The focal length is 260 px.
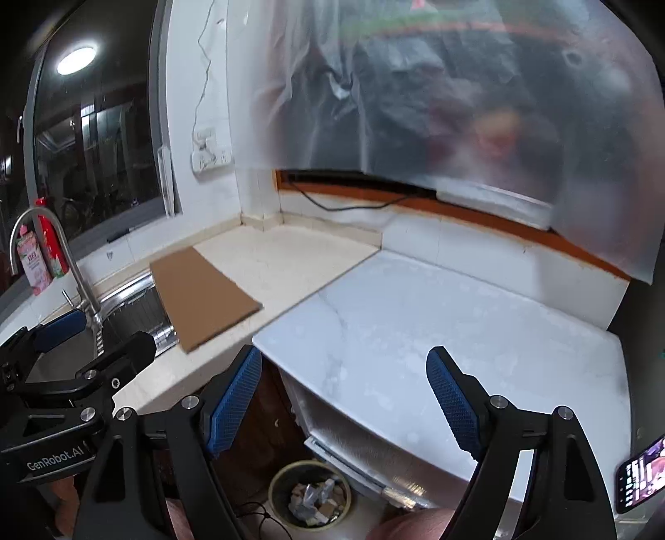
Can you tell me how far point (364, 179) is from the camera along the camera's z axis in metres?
0.587

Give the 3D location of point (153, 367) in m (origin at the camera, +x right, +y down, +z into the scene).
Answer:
(-0.307, 0.137, 0.319)

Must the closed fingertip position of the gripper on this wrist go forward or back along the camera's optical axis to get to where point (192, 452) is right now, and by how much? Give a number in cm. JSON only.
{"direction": "back", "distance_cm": 7.7}

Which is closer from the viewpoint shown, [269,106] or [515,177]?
[515,177]

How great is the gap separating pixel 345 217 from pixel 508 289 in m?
0.435

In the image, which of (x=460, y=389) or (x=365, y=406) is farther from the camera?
(x=365, y=406)

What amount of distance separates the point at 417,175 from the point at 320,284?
0.284m

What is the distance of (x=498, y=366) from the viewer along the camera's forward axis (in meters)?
0.304

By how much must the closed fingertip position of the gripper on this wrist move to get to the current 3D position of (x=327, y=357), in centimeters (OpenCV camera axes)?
(-1.9, 6.7, 21.9)

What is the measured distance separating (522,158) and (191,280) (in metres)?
0.719

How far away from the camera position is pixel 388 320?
40.5cm

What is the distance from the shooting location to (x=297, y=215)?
0.775m

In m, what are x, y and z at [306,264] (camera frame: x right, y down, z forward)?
(-0.076, -0.043, 0.563)

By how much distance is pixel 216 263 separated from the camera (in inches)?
23.68

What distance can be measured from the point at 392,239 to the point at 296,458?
71.5 cm

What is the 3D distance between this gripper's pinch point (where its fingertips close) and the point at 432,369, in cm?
4.7

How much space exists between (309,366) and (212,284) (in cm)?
31.6

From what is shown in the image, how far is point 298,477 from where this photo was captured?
2.088 feet

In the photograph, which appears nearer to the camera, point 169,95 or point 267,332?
point 267,332

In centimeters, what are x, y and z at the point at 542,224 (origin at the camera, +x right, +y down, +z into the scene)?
(34.2, -10.1, 32.5)

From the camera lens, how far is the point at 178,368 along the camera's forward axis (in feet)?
1.059

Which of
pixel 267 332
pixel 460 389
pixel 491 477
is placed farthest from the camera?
pixel 267 332

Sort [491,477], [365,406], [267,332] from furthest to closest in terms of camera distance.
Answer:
1. [267,332]
2. [365,406]
3. [491,477]

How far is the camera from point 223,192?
78.2 centimetres

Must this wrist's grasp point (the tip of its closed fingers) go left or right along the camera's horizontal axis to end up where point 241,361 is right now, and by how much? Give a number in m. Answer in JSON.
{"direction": "left", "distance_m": 0.044}

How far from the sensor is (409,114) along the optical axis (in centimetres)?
39.1

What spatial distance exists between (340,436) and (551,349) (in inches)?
16.81
